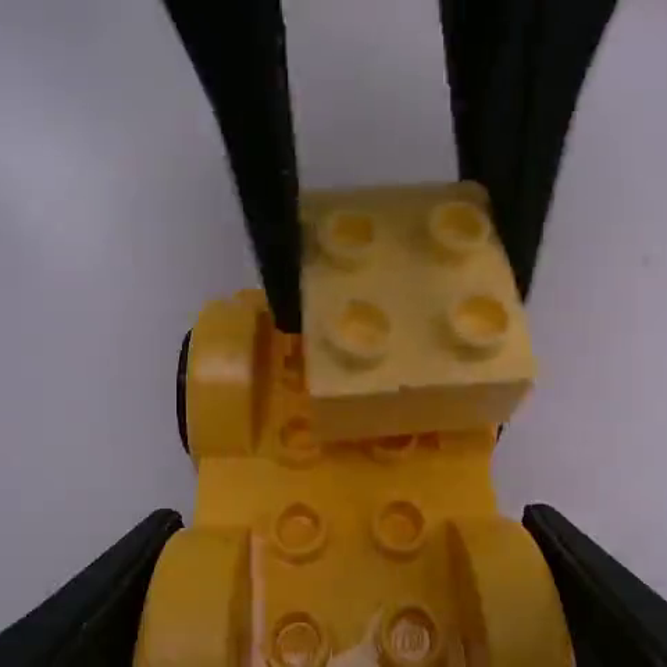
> How far forward along the tool axis does the dark wheel at (182, 378) sit relative to the gripper's fingertips? A rough figure will do.
10 mm.
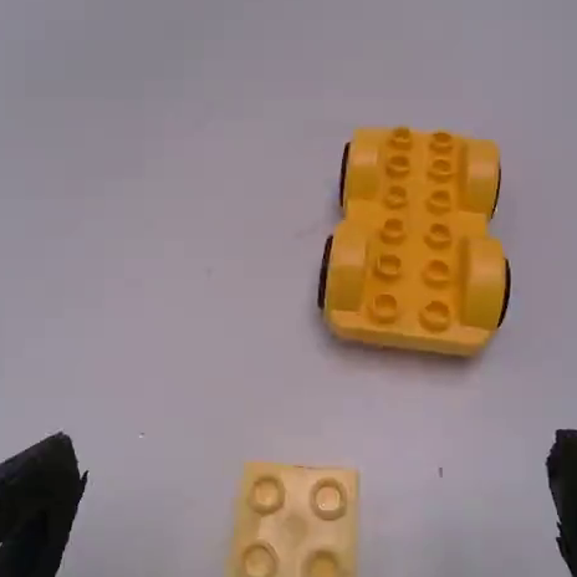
> How far forward along the tool axis does the yellow block at (296, 511) sit relative to the gripper's fingertips? A rough figure will do.
17 mm.
